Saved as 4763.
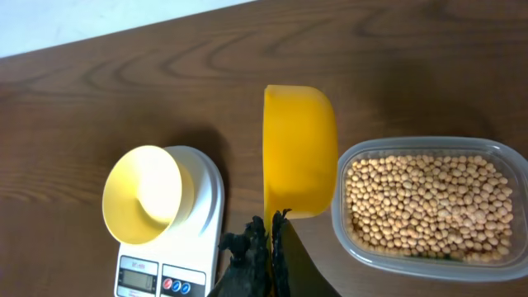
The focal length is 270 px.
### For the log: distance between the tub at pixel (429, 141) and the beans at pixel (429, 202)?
2.2 inches

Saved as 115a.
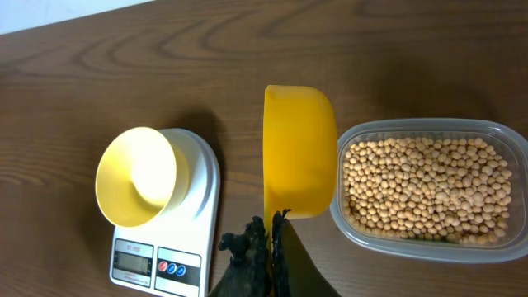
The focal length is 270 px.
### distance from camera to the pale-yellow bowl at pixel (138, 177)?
14.3 inches

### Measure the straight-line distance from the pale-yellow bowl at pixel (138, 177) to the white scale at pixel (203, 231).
4.6 inches

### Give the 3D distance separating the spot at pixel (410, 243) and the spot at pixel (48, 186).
22.1 inches

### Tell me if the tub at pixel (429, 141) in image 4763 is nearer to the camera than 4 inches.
no

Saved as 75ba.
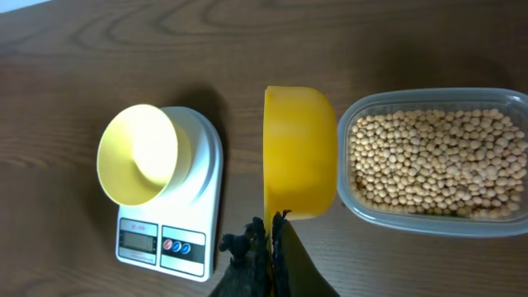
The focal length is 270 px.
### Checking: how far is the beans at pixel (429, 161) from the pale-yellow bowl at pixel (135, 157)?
13.4 inches

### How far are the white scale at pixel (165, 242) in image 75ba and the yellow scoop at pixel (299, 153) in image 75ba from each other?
12.2 inches

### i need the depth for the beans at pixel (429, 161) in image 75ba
9.2 inches

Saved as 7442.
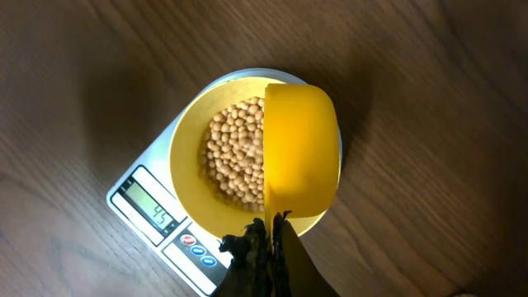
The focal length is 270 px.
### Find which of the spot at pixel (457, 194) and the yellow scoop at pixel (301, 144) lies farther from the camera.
the spot at pixel (457, 194)

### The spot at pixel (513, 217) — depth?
10.3 inches

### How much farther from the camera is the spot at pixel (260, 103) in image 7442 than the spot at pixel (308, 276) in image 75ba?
5.9 inches

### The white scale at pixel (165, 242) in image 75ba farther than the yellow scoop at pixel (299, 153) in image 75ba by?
9.7 inches

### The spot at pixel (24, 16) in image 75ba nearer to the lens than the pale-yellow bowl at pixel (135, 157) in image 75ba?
no

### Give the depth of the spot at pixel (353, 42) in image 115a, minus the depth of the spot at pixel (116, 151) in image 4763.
-4.2 inches

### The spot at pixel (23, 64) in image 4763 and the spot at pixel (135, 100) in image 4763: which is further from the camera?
the spot at pixel (23, 64) in image 4763

